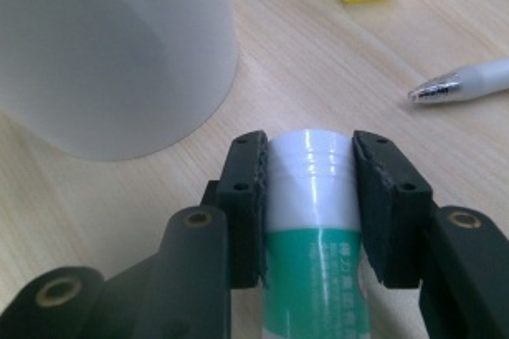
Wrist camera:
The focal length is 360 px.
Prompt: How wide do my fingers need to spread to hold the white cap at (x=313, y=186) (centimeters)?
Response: 2.1 centimeters.

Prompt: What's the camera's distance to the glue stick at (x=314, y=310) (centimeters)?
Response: 7.1 centimeters.

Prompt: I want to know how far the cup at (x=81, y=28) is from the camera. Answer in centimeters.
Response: 7.1 centimeters.

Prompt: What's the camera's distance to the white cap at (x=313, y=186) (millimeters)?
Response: 83 millimeters.

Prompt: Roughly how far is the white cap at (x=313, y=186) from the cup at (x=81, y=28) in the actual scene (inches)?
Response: 2.3 inches.

